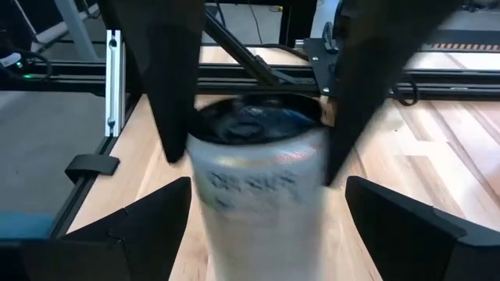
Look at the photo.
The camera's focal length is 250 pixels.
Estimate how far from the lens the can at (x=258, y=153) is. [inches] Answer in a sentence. The camera is 3.0 inches from the can at (x=258, y=153).
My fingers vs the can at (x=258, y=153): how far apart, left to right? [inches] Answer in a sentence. I'd say 0.3 inches to the left.
